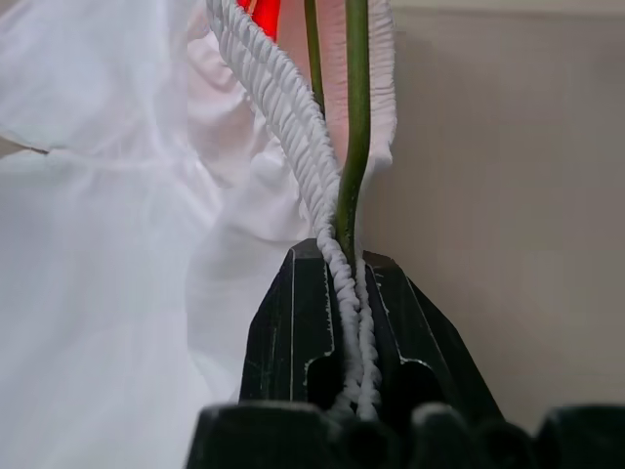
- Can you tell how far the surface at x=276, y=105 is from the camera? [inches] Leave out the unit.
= 4.2
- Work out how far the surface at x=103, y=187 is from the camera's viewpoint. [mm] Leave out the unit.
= 250
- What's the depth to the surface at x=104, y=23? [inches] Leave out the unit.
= 12.0
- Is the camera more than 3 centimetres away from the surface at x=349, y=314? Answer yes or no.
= Yes.
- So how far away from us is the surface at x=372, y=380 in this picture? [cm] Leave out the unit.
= 6.0
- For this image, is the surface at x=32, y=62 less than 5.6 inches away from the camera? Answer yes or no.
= No.
